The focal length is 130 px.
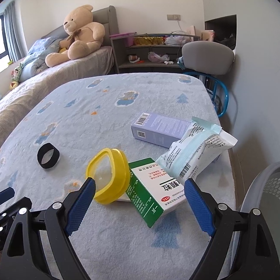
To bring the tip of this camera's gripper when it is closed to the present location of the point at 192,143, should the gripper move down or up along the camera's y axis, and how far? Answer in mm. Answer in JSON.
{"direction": "up", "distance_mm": 37}

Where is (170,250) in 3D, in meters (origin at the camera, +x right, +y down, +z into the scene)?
(0.035, 0.128, 0.110)

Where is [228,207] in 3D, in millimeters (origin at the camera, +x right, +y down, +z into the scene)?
(59, 44, 65)

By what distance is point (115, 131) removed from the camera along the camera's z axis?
0.866 ft

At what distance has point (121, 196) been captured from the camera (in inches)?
6.08

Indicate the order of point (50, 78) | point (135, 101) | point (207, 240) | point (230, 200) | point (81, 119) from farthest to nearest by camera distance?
point (50, 78)
point (135, 101)
point (81, 119)
point (230, 200)
point (207, 240)

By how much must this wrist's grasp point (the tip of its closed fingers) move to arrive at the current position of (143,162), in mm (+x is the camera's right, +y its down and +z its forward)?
(3, -12, 38)

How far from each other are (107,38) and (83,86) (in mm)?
1350

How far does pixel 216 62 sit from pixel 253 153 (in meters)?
0.59

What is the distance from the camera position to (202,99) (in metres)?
0.32

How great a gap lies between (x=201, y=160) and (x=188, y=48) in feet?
2.58

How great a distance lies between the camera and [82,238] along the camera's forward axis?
12.6 cm

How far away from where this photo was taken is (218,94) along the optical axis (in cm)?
96.6

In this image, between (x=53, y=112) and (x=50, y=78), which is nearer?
(x=53, y=112)

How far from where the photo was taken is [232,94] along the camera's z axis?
2.349 feet

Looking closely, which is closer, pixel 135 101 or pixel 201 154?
pixel 201 154

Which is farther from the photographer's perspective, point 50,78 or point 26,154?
point 50,78

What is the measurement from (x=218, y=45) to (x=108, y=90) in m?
0.70

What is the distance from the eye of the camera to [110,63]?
1.33 m

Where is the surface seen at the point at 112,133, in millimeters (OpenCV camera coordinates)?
(-55, -13, 260)

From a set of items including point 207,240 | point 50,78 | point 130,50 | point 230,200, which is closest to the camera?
point 207,240

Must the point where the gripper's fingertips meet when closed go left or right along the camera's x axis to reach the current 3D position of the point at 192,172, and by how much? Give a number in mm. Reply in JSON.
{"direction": "right", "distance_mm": 62}

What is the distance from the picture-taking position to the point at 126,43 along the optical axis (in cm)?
123.2

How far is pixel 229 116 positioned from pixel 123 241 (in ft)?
3.18

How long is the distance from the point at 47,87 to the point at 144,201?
34.30 inches

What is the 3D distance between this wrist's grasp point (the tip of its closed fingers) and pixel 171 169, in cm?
5.9

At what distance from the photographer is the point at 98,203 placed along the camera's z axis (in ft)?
0.54
